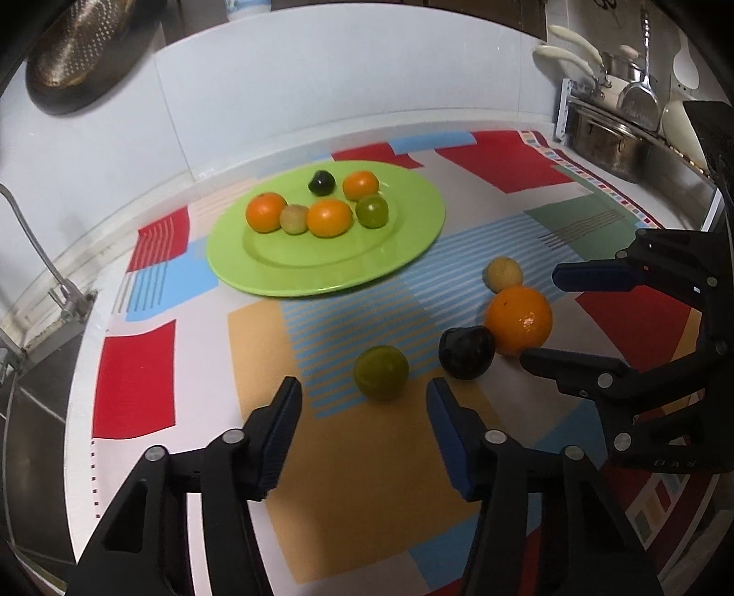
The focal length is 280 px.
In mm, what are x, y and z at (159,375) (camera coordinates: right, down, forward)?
(-147, 46, 161)

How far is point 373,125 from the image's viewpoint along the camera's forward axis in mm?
342

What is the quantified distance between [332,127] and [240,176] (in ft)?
0.47

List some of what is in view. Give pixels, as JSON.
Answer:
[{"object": "hanging pan", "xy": [77, 55]}]

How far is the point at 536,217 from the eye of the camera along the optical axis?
24.0cm

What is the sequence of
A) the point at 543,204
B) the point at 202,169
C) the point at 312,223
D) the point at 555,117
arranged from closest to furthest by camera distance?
the point at 312,223
the point at 543,204
the point at 202,169
the point at 555,117

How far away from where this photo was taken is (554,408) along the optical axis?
0.12 meters

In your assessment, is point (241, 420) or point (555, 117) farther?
point (555, 117)

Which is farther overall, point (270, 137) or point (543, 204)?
point (270, 137)

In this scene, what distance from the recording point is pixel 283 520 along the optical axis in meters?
0.10

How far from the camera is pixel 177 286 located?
0.22 metres

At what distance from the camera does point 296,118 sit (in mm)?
303

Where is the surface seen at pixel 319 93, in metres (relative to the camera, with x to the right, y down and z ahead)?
(-0.059, -0.287, 0.287)

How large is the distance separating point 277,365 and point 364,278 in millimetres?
76

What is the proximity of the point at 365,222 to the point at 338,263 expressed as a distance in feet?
0.17

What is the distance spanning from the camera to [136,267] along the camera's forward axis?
0.797ft

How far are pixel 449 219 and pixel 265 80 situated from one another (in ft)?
0.94

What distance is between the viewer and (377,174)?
0.926ft
